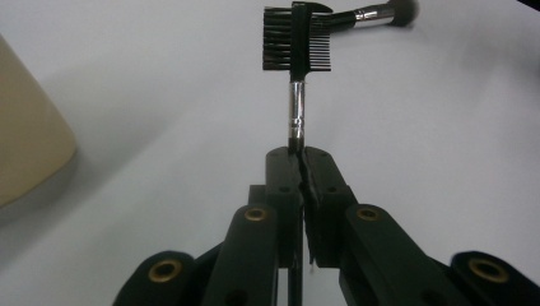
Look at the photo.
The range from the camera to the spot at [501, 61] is 30.6 centimetres.
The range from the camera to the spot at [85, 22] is 22.9 centimetres.
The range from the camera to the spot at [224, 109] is 20.7 centimetres.
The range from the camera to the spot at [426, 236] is 18.3 centimetres.
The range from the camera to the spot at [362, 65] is 26.2 centimetres.
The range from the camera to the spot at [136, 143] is 18.0 centimetres.
